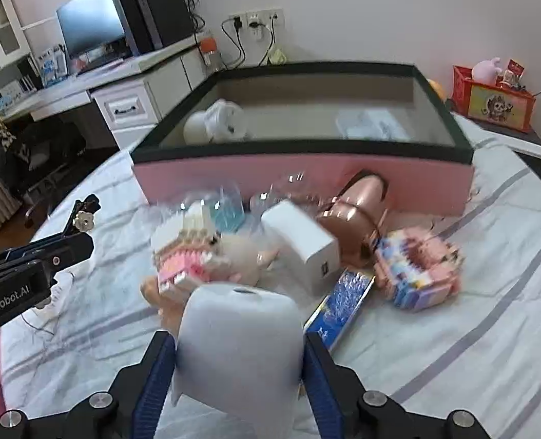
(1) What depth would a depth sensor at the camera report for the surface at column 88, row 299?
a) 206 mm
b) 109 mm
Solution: a) 206 mm
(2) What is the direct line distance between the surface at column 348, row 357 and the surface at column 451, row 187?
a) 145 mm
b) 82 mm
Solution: a) 145 mm
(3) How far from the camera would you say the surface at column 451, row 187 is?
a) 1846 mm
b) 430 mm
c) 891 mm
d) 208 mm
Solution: d) 208 mm
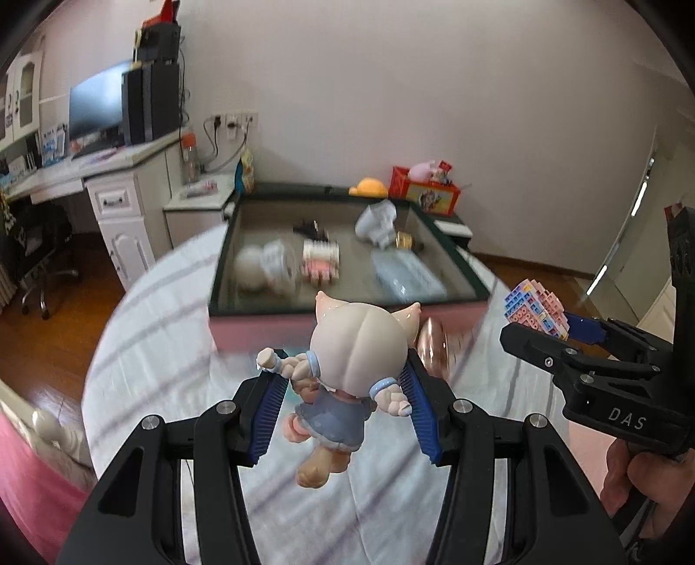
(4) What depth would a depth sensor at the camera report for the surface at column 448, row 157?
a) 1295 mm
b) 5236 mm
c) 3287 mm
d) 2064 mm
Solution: a) 1295 mm
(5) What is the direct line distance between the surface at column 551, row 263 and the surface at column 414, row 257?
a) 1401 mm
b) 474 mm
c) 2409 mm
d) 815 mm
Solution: c) 2409 mm
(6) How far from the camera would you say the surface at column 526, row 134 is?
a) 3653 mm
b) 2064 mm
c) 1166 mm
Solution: c) 1166 mm
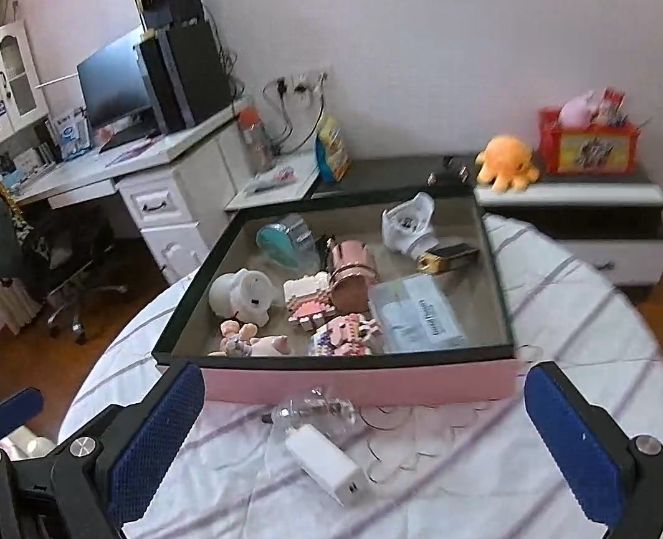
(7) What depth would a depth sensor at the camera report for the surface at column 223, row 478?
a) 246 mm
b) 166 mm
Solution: a) 246 mm
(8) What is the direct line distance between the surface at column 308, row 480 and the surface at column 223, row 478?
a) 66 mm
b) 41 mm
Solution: a) 66 mm
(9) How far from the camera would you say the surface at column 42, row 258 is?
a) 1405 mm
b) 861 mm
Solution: a) 1405 mm
